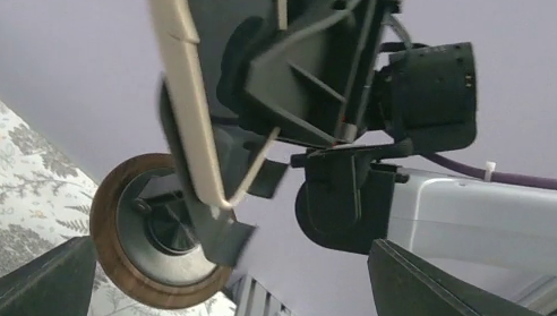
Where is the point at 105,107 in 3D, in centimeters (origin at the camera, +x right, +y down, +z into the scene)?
(-23.1, -6.8, 63.9)

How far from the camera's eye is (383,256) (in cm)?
13.9

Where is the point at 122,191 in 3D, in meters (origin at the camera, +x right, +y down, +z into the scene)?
(-0.086, 0.019, 0.262)

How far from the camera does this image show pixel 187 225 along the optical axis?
26.6cm

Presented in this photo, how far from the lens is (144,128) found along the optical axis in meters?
0.646

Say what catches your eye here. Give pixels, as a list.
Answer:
- phone [206, 59]

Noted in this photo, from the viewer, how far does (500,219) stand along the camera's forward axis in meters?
0.317

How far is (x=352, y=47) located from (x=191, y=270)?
5.78 inches

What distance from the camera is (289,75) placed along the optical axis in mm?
216

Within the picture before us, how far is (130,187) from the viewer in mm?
265

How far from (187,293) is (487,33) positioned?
0.483 m

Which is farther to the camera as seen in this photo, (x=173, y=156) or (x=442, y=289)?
(x=173, y=156)

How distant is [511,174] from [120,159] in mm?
489

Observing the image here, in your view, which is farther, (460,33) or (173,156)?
(460,33)

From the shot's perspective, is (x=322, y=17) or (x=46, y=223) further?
(x=46, y=223)

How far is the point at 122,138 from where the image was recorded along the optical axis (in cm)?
65.0

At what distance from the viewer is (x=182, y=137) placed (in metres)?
0.169

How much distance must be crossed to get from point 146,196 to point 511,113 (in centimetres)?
49.8
